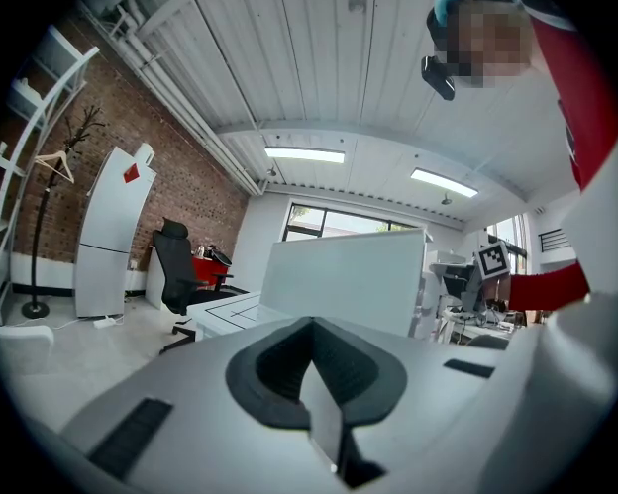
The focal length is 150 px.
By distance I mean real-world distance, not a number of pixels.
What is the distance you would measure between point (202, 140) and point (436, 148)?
3357mm

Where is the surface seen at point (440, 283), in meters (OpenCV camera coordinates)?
(0.330, 0.093, 0.298)

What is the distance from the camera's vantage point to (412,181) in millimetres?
2302

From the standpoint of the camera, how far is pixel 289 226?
3.687 meters

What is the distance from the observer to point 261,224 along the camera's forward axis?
349.8 cm

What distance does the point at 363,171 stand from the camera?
2.463 m

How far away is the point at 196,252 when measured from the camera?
1.942 m

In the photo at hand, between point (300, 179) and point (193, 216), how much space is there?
2.266 metres

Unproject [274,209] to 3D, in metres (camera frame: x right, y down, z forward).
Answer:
(-0.833, -0.918, 3.532)

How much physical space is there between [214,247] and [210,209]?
766mm

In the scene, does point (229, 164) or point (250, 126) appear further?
point (229, 164)

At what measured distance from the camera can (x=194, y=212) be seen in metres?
2.149

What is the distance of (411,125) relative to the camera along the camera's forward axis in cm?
129.4

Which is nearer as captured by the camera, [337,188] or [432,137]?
[432,137]

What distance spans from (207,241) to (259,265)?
4.133 ft

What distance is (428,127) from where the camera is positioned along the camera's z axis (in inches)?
47.99

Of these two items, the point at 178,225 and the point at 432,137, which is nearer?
the point at 178,225
